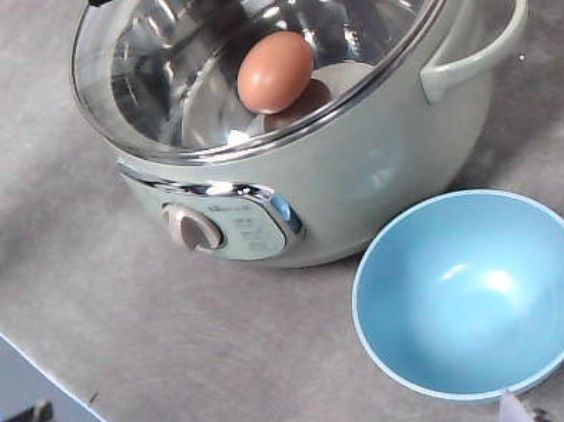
Q: Moving a pointer leftward across the image, is the lid reached after the brown egg at (276, 69)?
A: yes
Q: Which side of the lid do I put my fingers on to slide it farther from the gripper, right or left, in the camera view?
A: right
